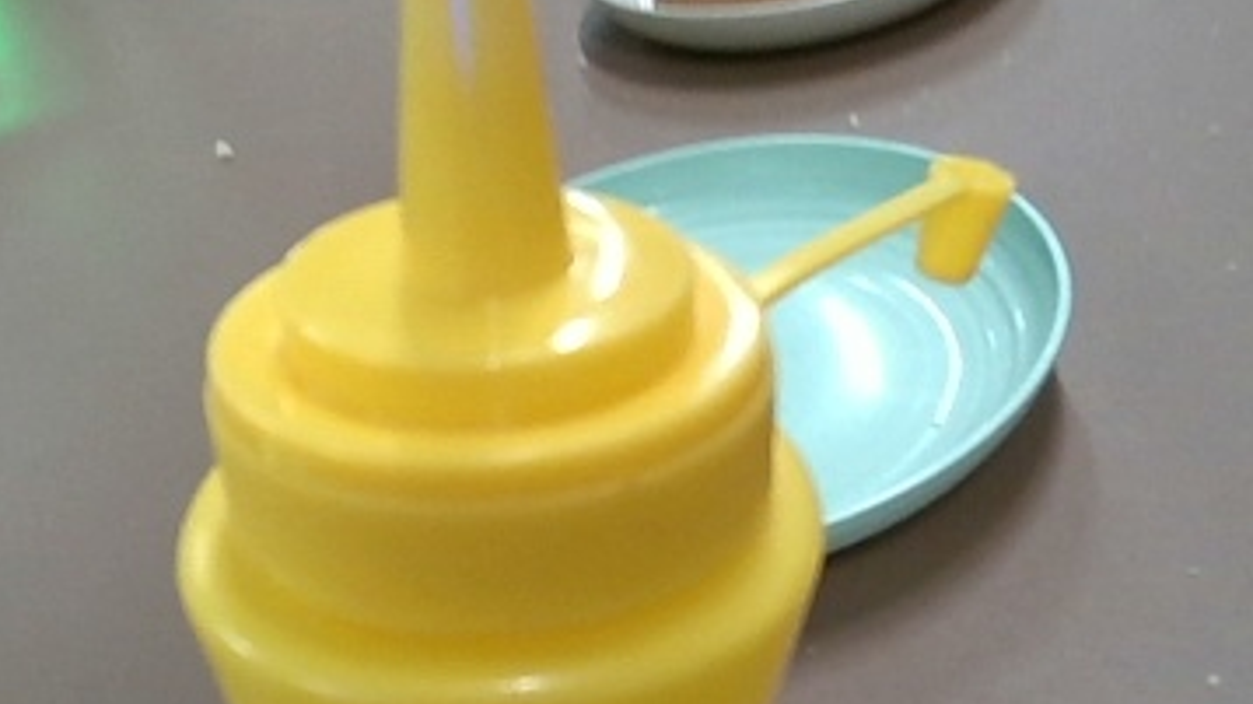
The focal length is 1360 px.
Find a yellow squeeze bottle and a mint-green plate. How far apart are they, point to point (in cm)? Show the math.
Yellow squeeze bottle: pixel (498, 555), depth ≈ 7.9 cm
Mint-green plate: pixel (911, 373), depth ≈ 37.2 cm
Gap across the image ≈ 9.1 cm
Depth gap = 37.2 − 7.9 = 29.3 cm
Total distance = √(gap across the image² + depth gap²) = √(9.1² + 29.3²) = 30.7 cm
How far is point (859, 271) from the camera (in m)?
0.41
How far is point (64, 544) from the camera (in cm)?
40.6
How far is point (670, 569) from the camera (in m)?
0.08
